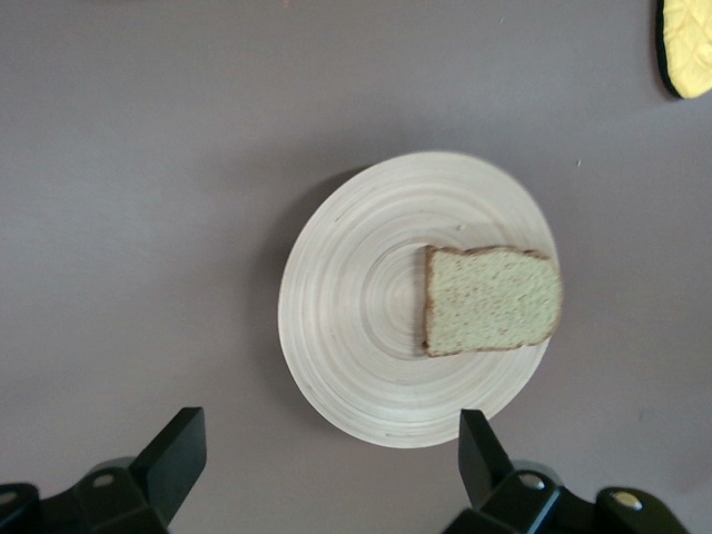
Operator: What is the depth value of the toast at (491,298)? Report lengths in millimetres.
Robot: Looks like 444 mm.
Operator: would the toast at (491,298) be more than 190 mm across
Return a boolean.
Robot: False
